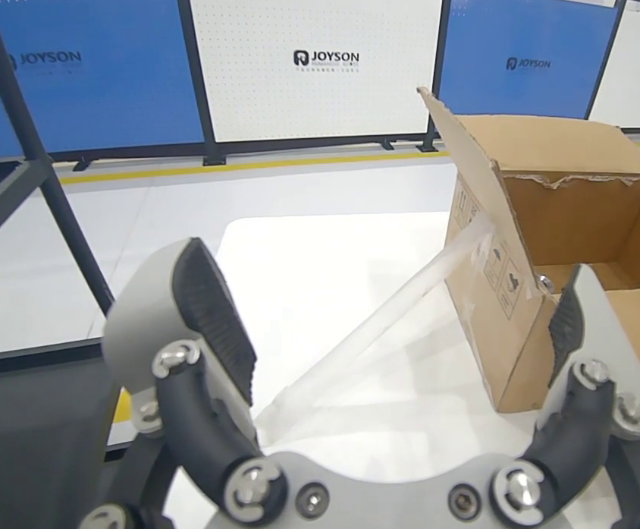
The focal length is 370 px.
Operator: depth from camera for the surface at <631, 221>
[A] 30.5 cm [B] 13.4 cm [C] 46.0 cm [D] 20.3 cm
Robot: C
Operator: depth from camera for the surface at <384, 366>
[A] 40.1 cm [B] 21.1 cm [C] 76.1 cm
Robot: A
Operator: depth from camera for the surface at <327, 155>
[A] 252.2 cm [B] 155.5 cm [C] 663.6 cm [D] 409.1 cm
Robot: A
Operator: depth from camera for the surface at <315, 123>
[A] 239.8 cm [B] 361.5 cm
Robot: A
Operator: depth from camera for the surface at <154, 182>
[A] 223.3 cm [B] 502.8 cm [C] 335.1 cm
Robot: A
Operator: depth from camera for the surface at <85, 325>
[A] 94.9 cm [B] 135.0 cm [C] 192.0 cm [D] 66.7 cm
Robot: B
